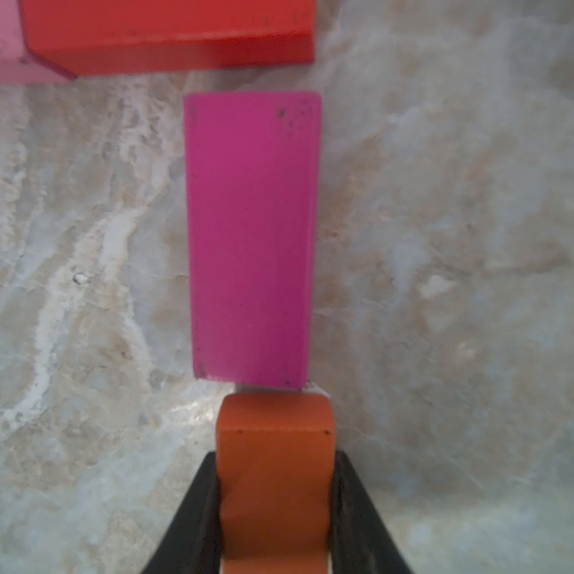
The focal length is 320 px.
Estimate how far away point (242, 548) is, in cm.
8.8
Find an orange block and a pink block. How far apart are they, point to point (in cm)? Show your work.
Orange block: at (111, 37), depth ~ 6.7 cm
Pink block: at (252, 134), depth ~ 6.8 cm
Difference in the image plane ~ 3.5 cm
Depth difference = 6.8 - 6.7 = 0.1 cm
Total distance = sqrt(difference in the image plane**2 + depth difference**2) = sqrt(3.5**2 + 0.1**2) = 3.5 cm
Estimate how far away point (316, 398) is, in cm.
9.1
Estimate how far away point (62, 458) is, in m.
0.113
